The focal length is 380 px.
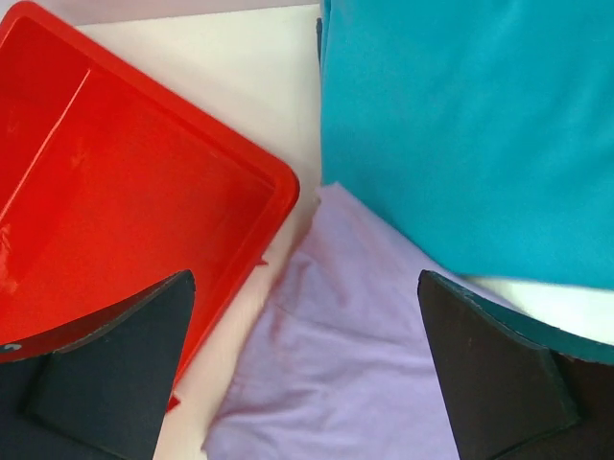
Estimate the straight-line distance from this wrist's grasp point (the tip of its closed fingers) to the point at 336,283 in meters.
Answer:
0.15

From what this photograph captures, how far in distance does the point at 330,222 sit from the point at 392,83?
3.57 inches

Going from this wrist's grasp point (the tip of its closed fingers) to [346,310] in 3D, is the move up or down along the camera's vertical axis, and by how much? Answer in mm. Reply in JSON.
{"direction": "down", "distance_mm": 43}

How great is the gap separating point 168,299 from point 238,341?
214 mm

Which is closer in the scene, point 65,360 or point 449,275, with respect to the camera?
point 65,360

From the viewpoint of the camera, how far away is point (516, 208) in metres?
0.20

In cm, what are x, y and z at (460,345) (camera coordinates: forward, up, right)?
(10.9, -3.2, 4.4)

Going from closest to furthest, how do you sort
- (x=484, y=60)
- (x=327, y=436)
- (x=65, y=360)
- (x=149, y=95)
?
1. (x=65, y=360)
2. (x=484, y=60)
3. (x=149, y=95)
4. (x=327, y=436)

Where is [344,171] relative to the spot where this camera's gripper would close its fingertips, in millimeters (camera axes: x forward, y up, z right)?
(76, 56, 23)

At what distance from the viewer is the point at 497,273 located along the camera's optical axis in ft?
0.68

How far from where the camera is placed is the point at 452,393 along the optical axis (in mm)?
115

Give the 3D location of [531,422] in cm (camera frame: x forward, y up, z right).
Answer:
(7.4, -3.7, 4.4)

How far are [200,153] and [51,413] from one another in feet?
0.95

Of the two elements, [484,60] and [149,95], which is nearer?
[484,60]

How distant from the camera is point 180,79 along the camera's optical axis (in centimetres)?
34.9

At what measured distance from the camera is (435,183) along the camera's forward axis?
0.21 m

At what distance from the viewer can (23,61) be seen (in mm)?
319

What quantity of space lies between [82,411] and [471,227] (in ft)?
0.63

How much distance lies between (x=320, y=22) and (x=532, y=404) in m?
0.33

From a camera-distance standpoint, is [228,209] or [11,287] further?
[11,287]

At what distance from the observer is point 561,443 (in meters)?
0.07

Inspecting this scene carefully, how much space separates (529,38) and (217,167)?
0.24 meters

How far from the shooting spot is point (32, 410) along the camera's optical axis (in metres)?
0.06

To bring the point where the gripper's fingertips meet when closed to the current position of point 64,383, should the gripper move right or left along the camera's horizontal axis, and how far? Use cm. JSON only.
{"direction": "left", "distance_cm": 4.5}

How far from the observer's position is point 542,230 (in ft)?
0.65

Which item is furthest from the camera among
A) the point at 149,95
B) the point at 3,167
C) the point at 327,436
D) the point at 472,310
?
the point at 3,167

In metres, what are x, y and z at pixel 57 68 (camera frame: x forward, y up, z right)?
(0.339, 0.153, -0.230)
